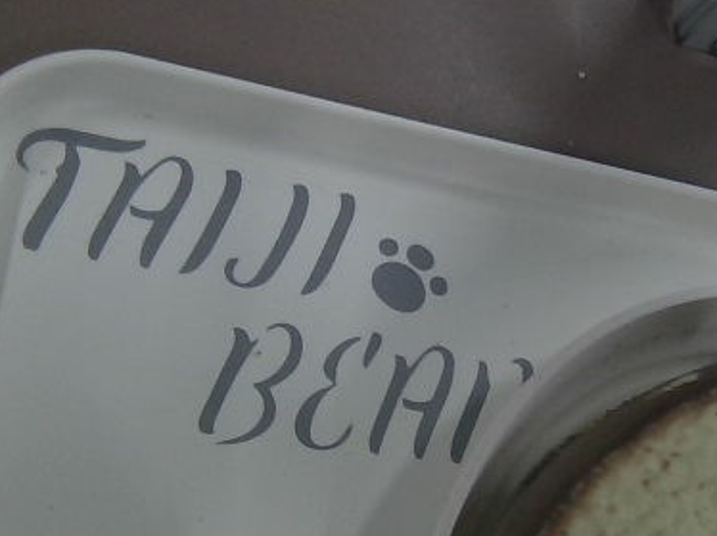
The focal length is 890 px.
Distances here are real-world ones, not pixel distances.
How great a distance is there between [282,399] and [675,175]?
0.449ft

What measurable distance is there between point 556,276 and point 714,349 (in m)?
0.050

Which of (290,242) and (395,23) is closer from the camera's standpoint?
(290,242)

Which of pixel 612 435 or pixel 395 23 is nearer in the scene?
pixel 612 435

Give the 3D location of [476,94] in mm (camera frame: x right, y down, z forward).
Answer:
(33, -49, 254)

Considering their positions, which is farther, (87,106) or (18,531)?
(87,106)

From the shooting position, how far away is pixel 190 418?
0.677 feet

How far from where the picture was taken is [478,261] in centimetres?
23.8

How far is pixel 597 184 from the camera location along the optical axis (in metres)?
0.249

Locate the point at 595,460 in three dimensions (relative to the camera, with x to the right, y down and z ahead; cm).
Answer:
(5.0, 4.1, 18.4)

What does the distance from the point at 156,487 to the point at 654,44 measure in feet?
0.646

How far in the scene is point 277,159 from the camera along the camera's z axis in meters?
0.232

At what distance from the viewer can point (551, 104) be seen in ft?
0.853

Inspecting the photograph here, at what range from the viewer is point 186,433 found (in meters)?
0.205

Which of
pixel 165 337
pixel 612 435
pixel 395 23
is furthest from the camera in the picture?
pixel 395 23

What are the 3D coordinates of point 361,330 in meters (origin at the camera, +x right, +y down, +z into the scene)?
(0.001, 0.016, 0.223)

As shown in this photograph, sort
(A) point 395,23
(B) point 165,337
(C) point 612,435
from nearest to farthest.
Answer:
(C) point 612,435 → (B) point 165,337 → (A) point 395,23

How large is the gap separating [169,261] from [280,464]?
0.055 metres

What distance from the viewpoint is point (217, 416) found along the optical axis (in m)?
0.208

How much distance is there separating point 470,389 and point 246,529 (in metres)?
0.066

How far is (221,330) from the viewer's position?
21.5 cm

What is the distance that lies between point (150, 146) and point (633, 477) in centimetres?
13.7

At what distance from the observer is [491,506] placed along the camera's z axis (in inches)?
8.17
